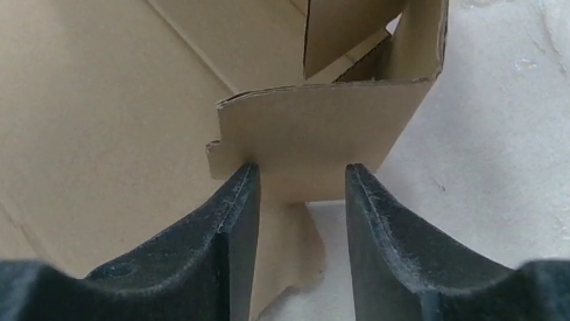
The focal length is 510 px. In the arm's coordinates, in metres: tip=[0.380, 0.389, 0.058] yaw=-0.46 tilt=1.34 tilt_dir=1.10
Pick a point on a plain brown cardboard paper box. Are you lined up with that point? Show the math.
Plain brown cardboard paper box: pixel (44, 32)
Going straight down, the gripper lands at: (301, 173)
Gap right in the image ≈ -0.105 m
Gap up in the image ≈ 0.073 m
Image right, in the arm's axes = (cos(yaw), sin(yaw)) = (cos(-0.46), sin(-0.46)) = (0.896, -0.444)
Image up, in the arm's axes = (-sin(yaw), cos(yaw)) = (0.444, 0.896)
Move = gap right × image right + gap up × image up = -0.105 × (0.896, -0.444) + 0.073 × (0.444, 0.896) = (-0.062, 0.112) m
Goal = tip + move = (0.380, 0.389) + (-0.062, 0.112) = (0.318, 0.501) m
Length of the move = √((-0.062)² + 0.112²) = 0.128 m
Lined up (within 0.02 m)? 0.128 ≥ 0.02, so no
